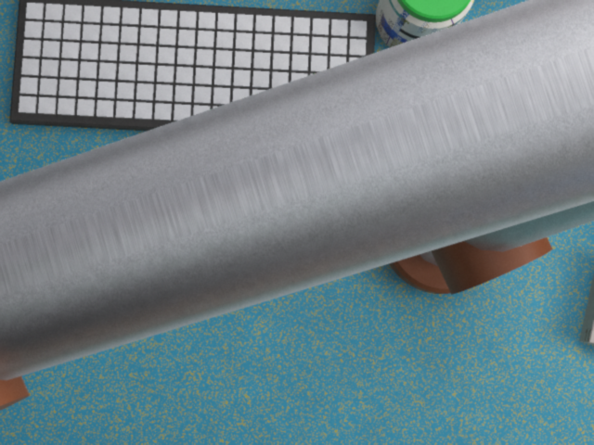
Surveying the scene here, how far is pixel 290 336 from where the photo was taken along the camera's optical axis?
0.904 m

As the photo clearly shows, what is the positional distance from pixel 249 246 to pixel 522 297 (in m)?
0.674

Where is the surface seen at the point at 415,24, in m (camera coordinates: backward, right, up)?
(-0.837, 0.108, 0.181)

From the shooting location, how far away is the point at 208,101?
0.908 metres

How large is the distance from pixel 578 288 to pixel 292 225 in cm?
69.6

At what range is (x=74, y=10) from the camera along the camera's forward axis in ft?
2.993

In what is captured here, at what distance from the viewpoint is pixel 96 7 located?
913mm

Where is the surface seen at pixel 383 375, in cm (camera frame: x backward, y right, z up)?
(-90.3, 8.5, -15.1)

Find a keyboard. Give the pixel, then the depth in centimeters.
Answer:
(165,58), 91.0 centimeters

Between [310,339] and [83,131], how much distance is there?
1.011 ft

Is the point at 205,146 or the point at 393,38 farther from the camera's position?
the point at 393,38

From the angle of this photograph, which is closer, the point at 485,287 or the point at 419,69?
the point at 419,69

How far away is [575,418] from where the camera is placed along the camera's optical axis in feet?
2.970

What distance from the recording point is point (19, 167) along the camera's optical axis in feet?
2.991

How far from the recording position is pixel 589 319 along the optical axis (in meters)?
0.898

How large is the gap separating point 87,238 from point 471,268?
0.475 m

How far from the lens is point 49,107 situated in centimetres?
90.2

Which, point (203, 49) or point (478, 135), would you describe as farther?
point (203, 49)
